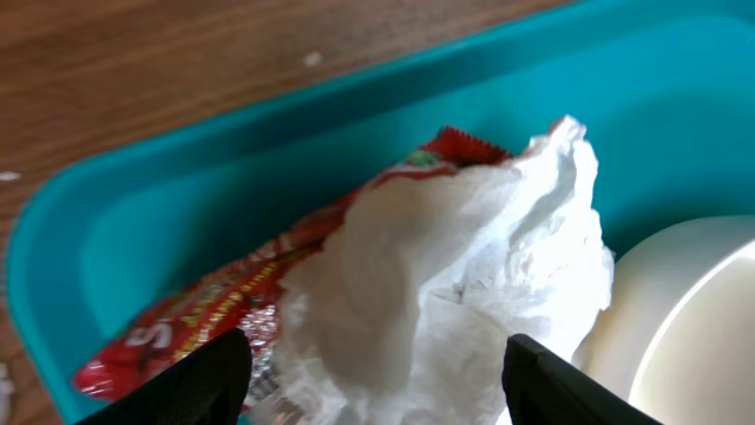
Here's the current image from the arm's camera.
### If the camera were rotated 180 degrees about its viewing axis, would the red snack wrapper at pixel 229,301 appear to the right of the gripper?
Options: yes | no
yes

### If this photo were mirrored horizontally, on which side of the gripper would the red snack wrapper at pixel 229,301 appear, left or right?
Options: right | left
right

